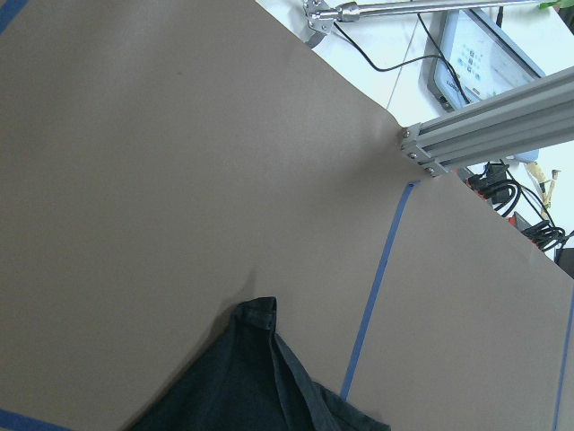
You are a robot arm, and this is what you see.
Using depth, how far is pixel (552, 44) from pixel (160, 242)? (in mm) Just the number. 1032
Using depth, how far is pixel (464, 141) from pixel (52, 36)? (in mm) Just the number. 387
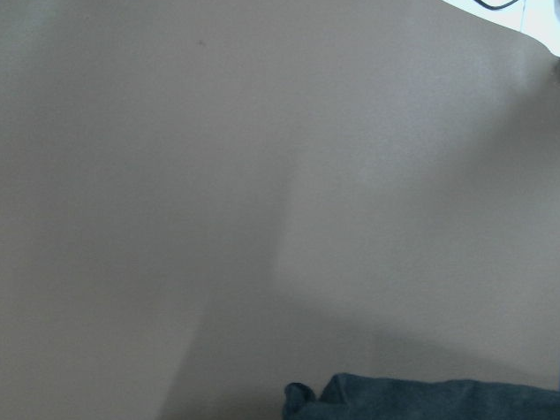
Using depth, how far is pixel (117, 229) from pixel (173, 335)? (in mm) Just the number. 62
Using depth, how far is pixel (79, 400) from pixel (12, 235)? (in mm) Just the number. 86
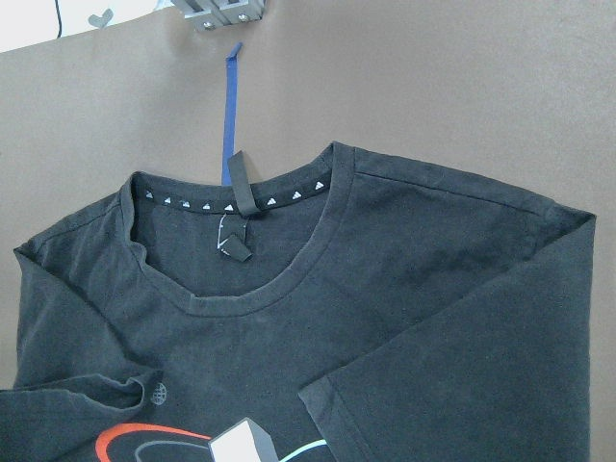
Using depth, how far is pixel (525, 64) from pixel (297, 350)? (in mm) Just the number. 248
Using depth, how far is pixel (570, 138) from pixel (133, 146)? (in mm) Just the number. 346
